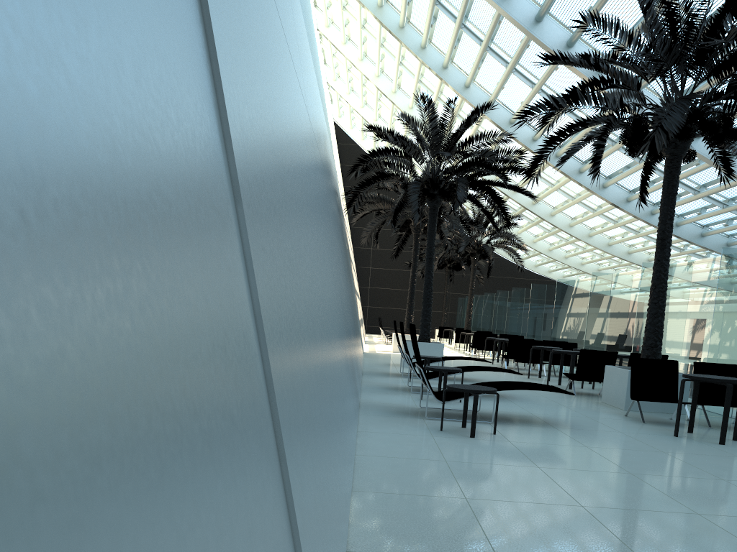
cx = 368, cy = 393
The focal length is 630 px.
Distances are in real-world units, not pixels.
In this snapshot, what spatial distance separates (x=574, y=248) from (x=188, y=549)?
112ft

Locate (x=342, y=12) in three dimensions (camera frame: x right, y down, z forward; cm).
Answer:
(-99, -1441, 2377)

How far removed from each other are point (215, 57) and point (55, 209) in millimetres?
1214

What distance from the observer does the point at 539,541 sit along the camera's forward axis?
143 inches

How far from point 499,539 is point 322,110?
37.2ft

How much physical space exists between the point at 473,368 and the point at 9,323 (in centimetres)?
1037

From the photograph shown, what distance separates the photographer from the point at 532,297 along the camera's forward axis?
21.0m

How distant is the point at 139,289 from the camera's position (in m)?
0.88

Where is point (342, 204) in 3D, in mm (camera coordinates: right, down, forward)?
(-904, -6482, 21592)

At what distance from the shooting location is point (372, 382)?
38.2ft

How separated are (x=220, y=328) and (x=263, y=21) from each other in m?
2.46

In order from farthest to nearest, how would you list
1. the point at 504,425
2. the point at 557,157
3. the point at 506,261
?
the point at 506,261
the point at 557,157
the point at 504,425

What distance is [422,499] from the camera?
431cm

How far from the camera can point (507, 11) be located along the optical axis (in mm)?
14958

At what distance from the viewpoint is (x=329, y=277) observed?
19.0 feet

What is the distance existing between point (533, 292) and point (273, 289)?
20.0m

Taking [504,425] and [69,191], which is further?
[504,425]

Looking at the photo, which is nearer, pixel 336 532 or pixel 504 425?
pixel 336 532

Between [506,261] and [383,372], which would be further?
[506,261]

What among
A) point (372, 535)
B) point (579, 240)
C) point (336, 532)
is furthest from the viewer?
point (579, 240)

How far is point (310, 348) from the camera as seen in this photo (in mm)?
2974

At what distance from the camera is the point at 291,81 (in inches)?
180

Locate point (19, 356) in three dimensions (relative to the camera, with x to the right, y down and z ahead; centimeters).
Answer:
(-31, -3, 56)
